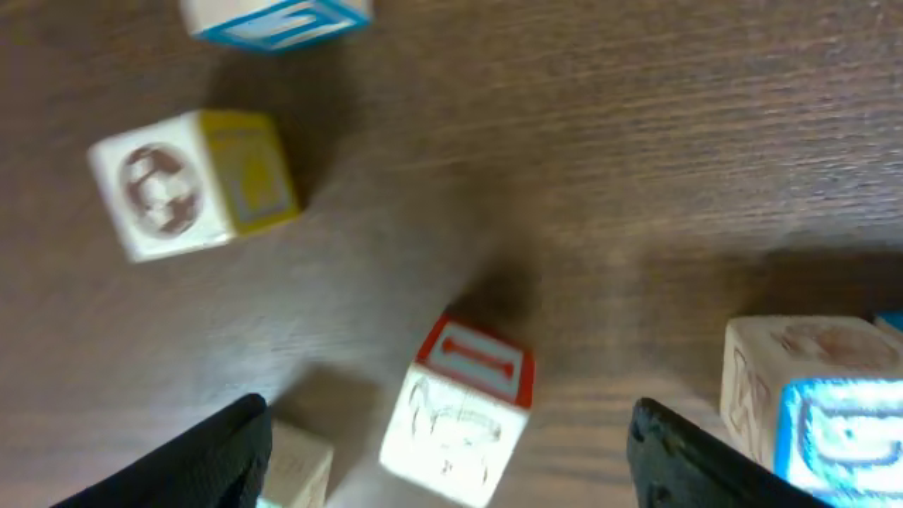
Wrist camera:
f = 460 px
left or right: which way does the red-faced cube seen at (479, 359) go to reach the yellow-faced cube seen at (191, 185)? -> left
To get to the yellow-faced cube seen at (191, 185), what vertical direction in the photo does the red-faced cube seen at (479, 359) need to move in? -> up
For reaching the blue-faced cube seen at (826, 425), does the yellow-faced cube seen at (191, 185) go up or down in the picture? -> down
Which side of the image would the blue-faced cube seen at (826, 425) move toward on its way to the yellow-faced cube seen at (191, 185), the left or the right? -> left
